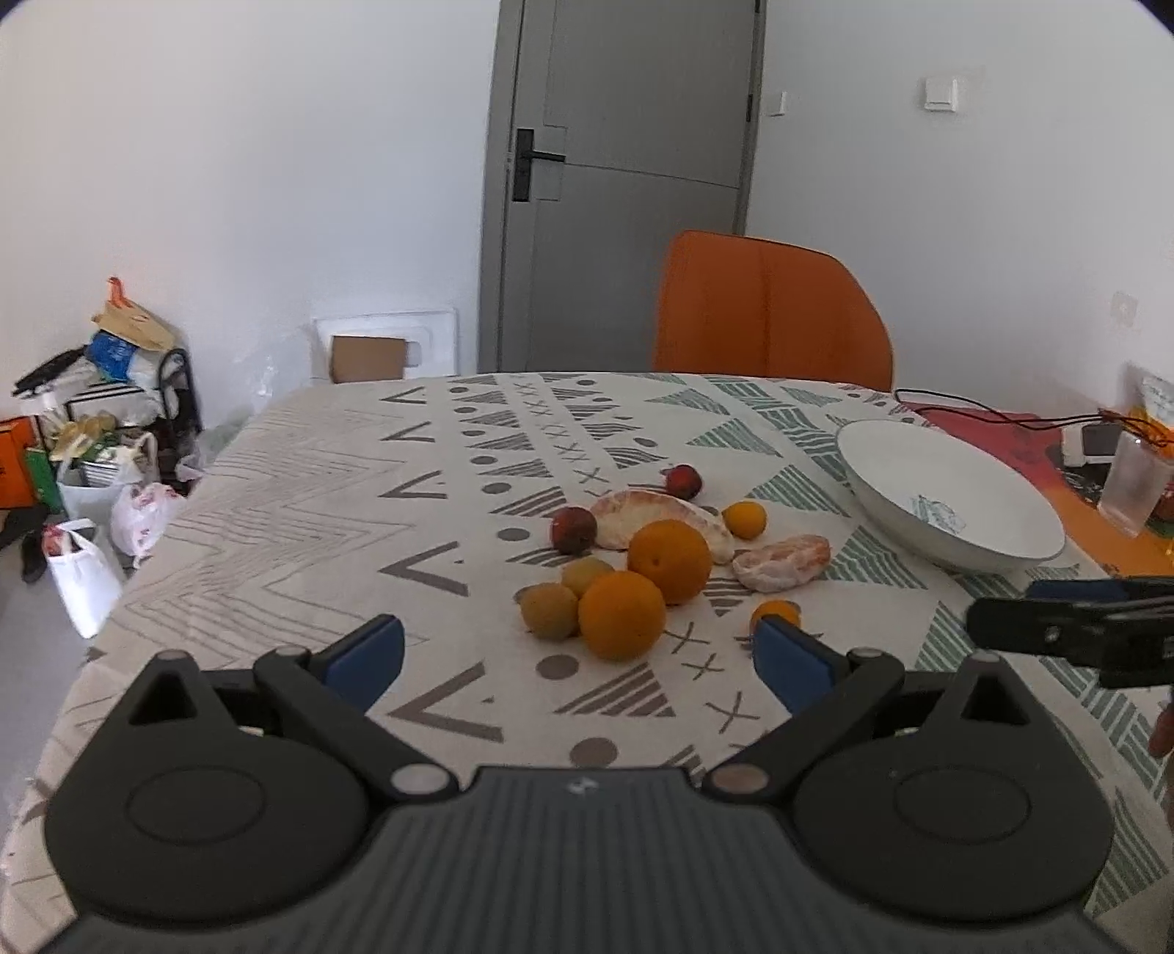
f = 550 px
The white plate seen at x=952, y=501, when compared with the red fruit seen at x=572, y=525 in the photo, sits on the right.
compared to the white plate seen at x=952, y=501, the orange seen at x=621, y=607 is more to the left in this shot.
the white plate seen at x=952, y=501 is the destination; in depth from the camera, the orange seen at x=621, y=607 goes farther
